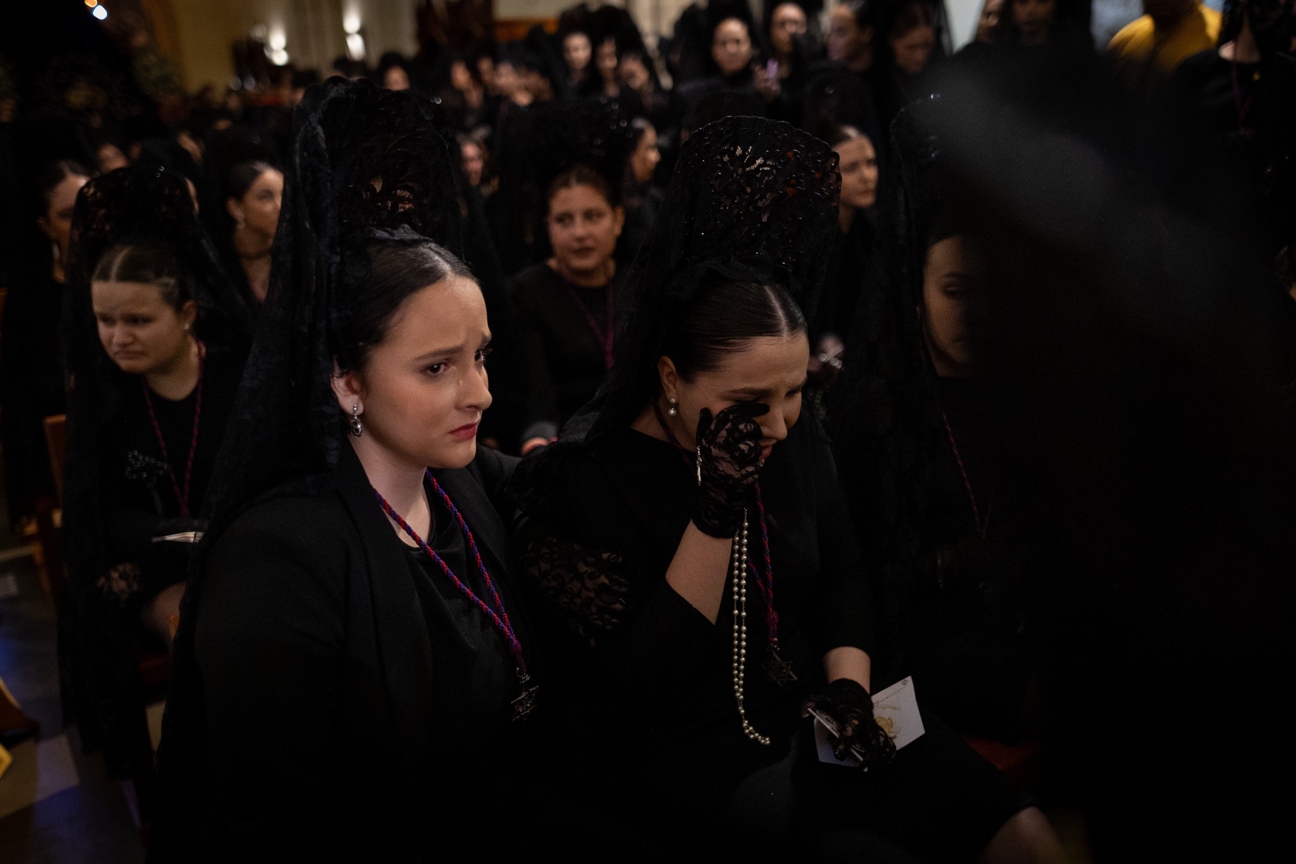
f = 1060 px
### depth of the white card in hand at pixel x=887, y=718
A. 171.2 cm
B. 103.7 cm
B

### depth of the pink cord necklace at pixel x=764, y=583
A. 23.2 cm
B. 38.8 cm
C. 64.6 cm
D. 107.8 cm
D

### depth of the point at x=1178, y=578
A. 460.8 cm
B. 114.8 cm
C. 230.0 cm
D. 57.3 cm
D

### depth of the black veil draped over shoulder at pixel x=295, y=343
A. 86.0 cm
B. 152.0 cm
A

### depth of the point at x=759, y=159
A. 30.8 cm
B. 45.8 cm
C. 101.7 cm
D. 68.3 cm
C

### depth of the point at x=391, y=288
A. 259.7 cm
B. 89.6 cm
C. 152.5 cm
B

